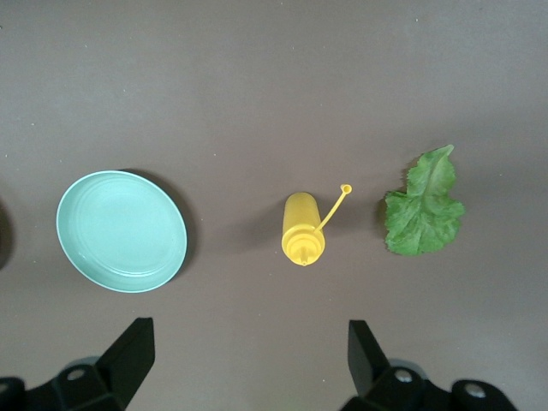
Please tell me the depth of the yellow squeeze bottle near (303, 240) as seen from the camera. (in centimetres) Around 35 centimetres.
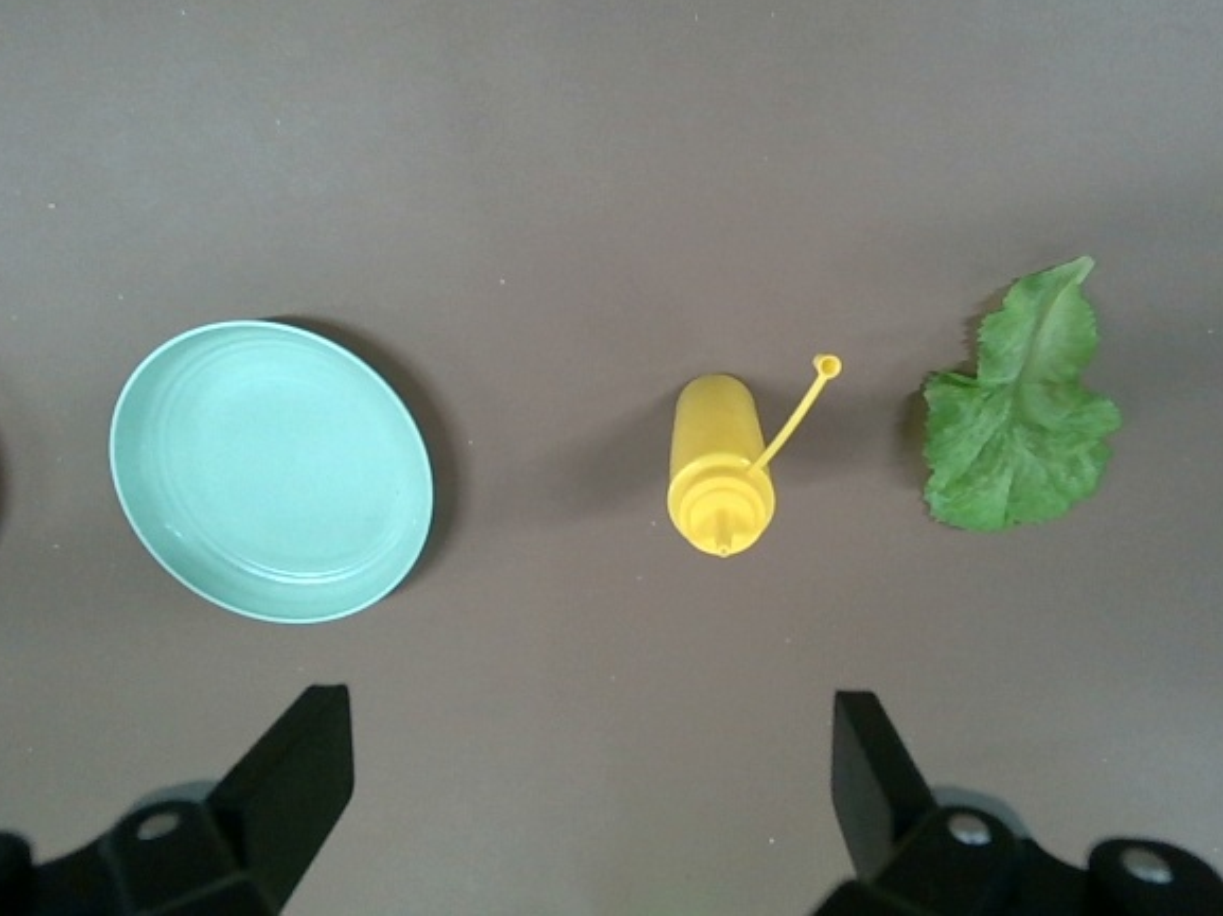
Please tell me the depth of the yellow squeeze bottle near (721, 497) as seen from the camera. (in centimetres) Around 35 centimetres.
